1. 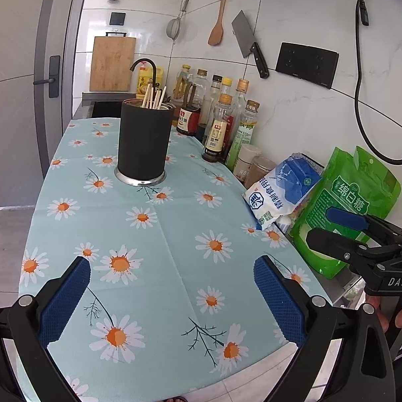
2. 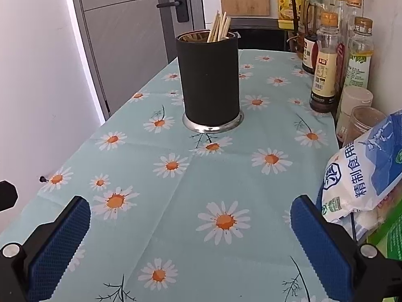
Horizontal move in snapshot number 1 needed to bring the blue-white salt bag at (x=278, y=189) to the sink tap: left.
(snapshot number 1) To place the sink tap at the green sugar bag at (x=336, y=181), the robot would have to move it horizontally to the right in the image.
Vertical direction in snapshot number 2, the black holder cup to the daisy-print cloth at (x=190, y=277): down.
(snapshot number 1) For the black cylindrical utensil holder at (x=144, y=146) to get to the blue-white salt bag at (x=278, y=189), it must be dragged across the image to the right.
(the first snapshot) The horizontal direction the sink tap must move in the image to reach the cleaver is right.
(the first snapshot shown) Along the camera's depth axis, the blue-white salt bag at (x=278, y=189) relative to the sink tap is closer.
